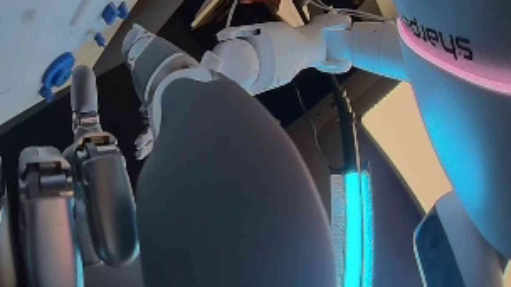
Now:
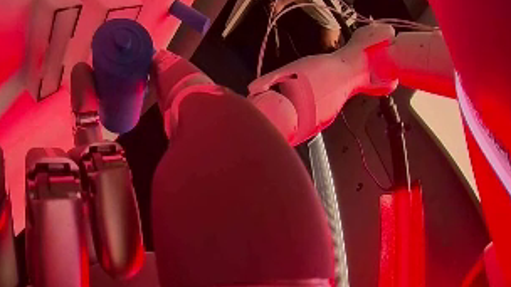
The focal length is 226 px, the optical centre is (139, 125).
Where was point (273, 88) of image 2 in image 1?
[239, 38]
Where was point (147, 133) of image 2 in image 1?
[113, 87]
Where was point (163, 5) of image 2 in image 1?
out of view
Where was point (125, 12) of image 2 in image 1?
out of view
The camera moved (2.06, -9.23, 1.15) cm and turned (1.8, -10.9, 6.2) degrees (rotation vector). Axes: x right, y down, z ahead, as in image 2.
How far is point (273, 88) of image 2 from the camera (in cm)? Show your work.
In image 1: (239, 38)
Lens distortion: too large to triangulate
Depth by eye ≈ 33.6 cm
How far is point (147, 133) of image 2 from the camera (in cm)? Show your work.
In image 1: (113, 87)
Lens distortion: too large to triangulate
Depth by eye ≈ 70.6 cm
